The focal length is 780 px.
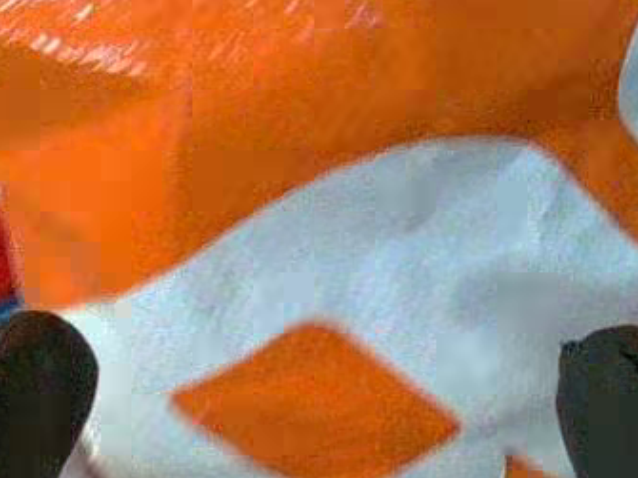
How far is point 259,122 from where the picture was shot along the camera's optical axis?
0.168 m

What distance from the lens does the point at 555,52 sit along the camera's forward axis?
0.179 meters

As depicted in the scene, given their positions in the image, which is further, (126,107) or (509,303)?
(509,303)

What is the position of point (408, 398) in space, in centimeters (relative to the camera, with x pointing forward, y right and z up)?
(21.2, 2.4, -4.4)

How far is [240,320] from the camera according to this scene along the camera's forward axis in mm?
193

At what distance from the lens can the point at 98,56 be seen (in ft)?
0.528

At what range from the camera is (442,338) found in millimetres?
206

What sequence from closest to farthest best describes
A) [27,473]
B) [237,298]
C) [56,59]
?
[27,473], [56,59], [237,298]

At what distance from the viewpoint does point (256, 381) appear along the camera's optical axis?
20.0 centimetres

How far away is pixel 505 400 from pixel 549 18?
0.104 meters

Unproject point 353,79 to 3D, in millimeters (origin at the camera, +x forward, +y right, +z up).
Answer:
(168, 7, 34)

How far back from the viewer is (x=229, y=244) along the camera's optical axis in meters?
0.182

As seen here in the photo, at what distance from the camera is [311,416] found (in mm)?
207

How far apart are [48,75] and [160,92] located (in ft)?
0.080

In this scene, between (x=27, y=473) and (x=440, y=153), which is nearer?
(x=27, y=473)

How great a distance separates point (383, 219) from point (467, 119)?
1.18 inches

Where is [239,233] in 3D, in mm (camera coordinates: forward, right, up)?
(181, -19, 1)

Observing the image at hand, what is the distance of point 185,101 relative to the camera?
0.164 meters

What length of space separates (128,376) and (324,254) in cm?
6.1

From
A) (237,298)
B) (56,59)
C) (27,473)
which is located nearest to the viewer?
(27,473)

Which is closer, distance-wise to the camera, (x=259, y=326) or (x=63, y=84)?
(x=63, y=84)

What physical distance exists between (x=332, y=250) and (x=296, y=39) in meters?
0.052

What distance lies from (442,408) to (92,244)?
10.6cm
